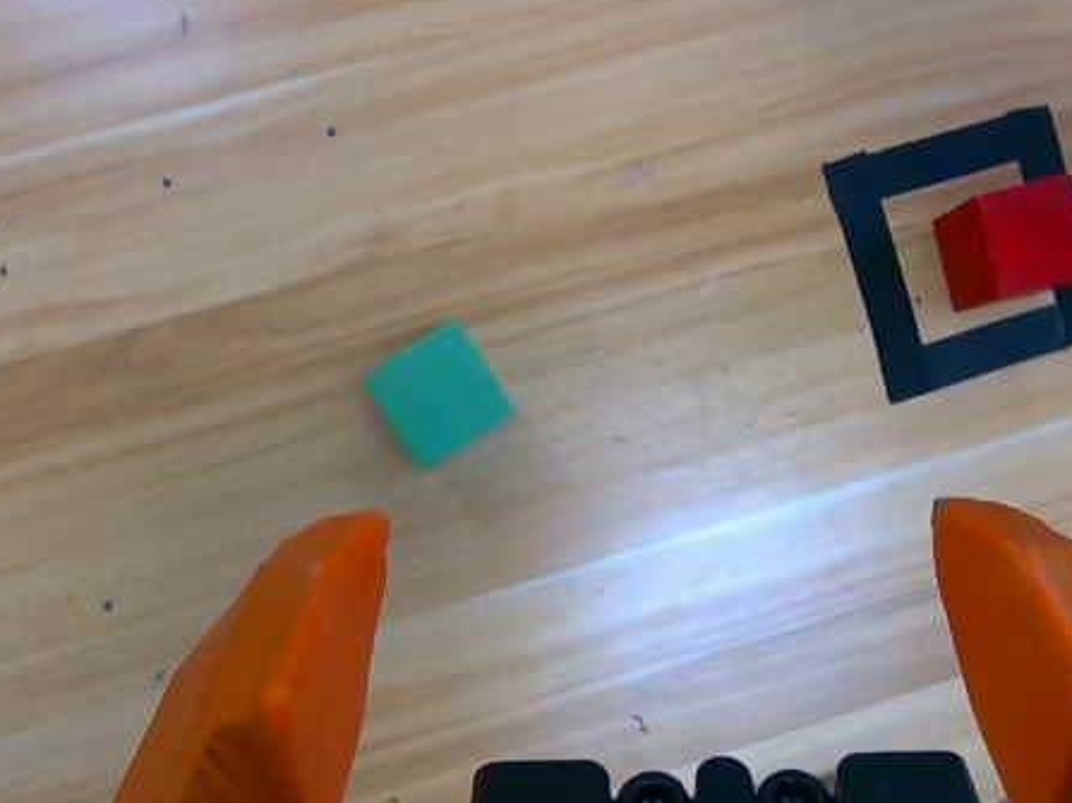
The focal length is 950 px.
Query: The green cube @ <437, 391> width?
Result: 4.2 cm
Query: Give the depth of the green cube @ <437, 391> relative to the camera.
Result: 33.6 cm
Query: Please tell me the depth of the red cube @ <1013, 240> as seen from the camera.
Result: 35.0 cm
